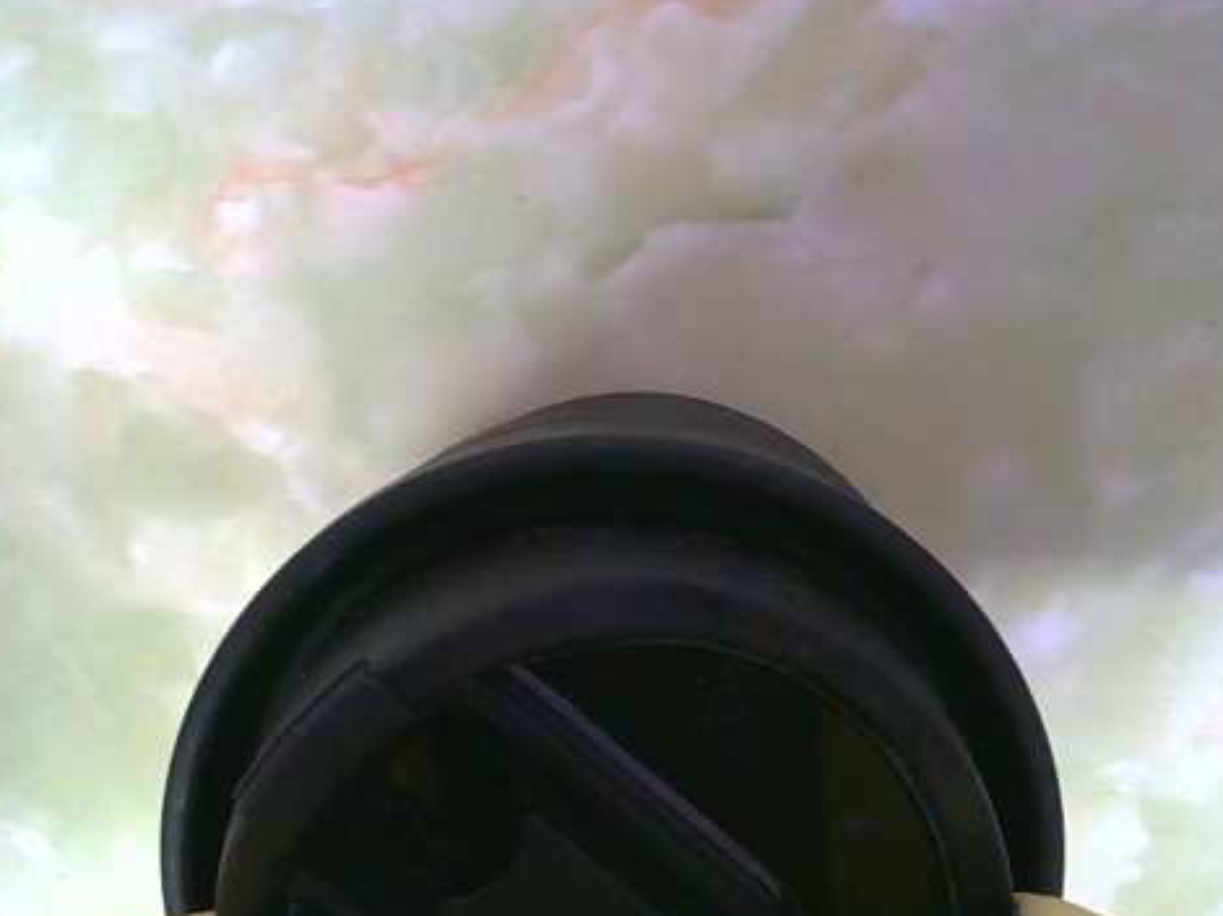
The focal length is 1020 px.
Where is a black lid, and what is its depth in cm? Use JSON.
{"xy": [612, 789], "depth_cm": 8.2}
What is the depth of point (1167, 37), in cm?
12.7
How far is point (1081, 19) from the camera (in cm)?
12.8
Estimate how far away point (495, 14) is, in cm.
13.6
